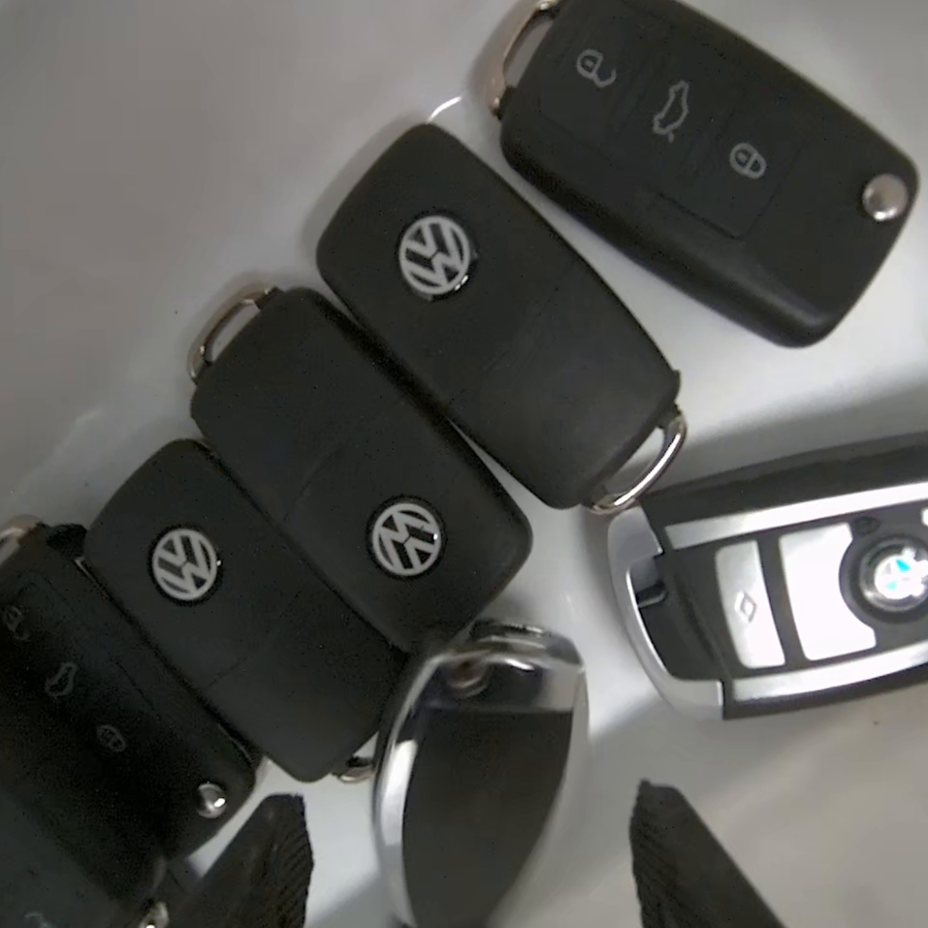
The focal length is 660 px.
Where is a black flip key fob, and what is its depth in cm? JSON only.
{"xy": [336, 449], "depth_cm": 11.2}
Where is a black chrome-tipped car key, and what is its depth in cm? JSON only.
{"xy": [452, 271], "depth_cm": 10.7}
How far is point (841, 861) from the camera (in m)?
0.110
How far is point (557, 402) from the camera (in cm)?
10.8
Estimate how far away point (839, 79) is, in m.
0.116
